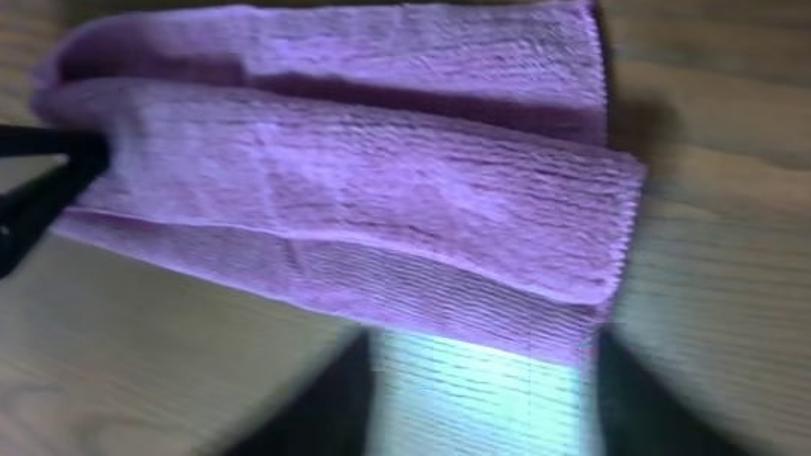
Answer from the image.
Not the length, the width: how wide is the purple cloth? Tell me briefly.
The width across the purple cloth works out to 0.131 m.
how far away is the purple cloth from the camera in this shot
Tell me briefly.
The purple cloth sits 0.191 m from the camera.
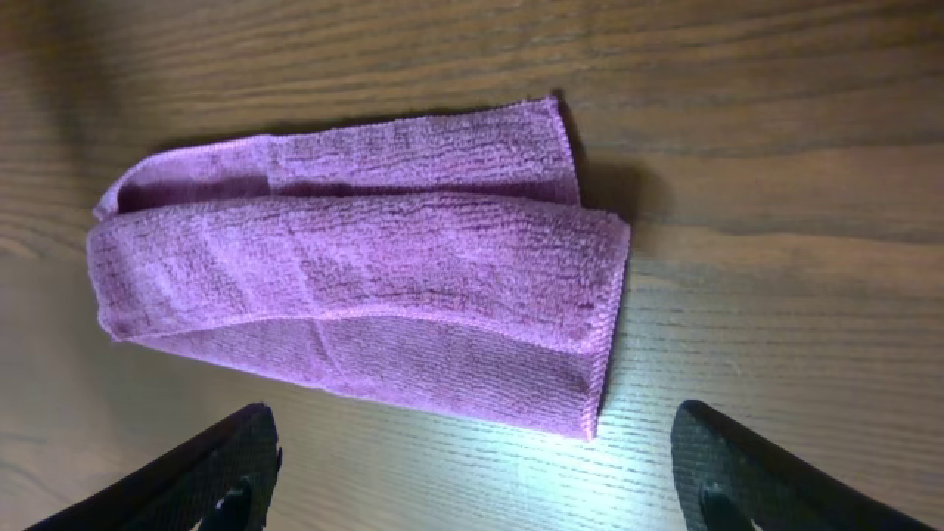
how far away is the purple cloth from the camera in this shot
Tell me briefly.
The purple cloth sits 0.202 m from the camera.
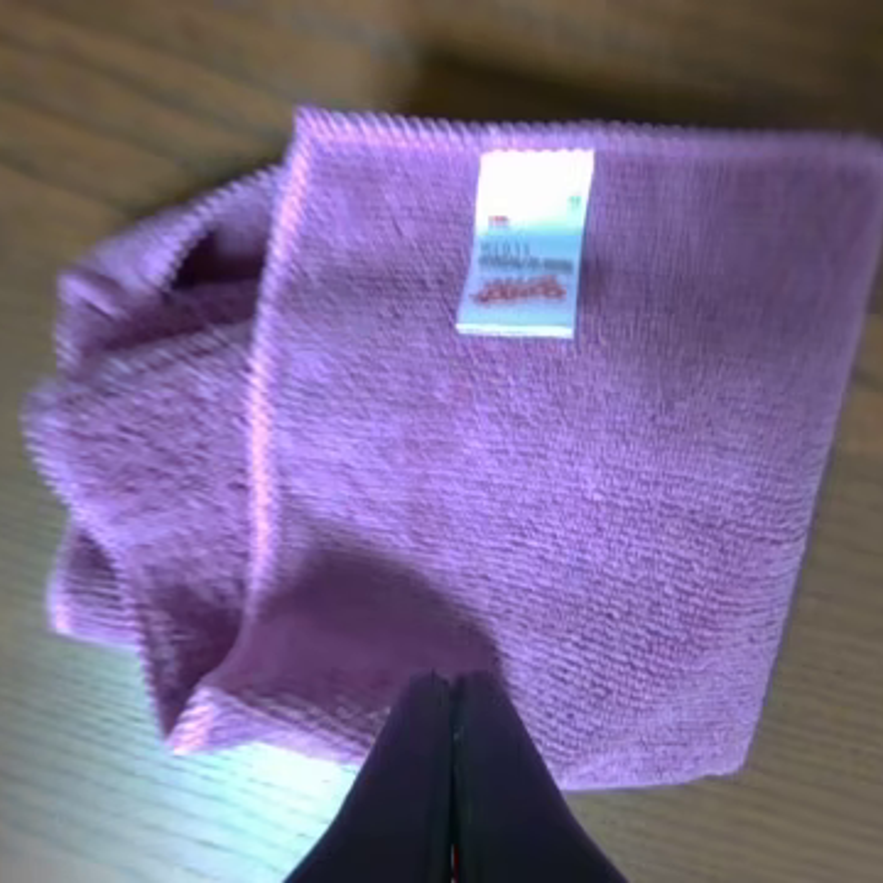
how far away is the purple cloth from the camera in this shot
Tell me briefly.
The purple cloth sits 0.164 m from the camera.
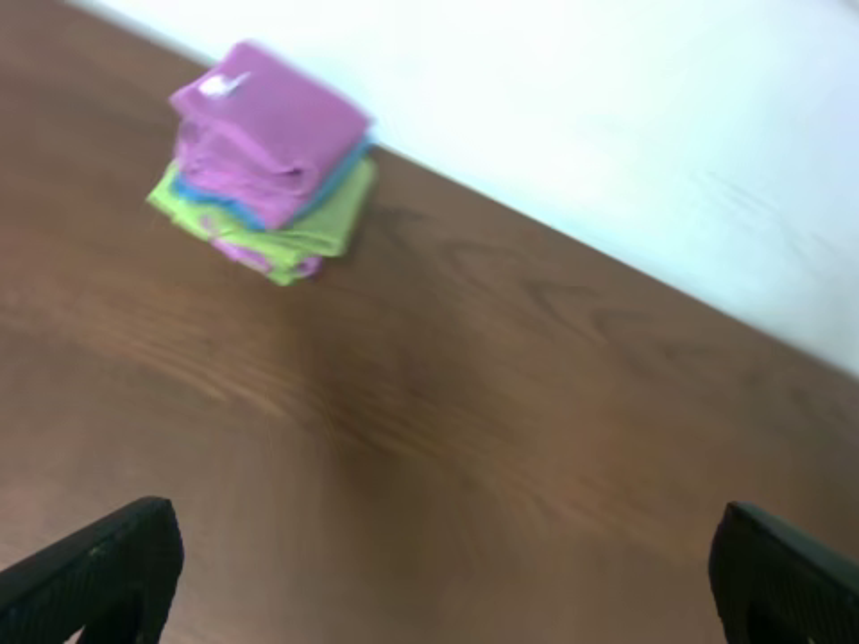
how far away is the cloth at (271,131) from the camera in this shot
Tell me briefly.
The cloth at (271,131) sits 0.475 m from the camera.
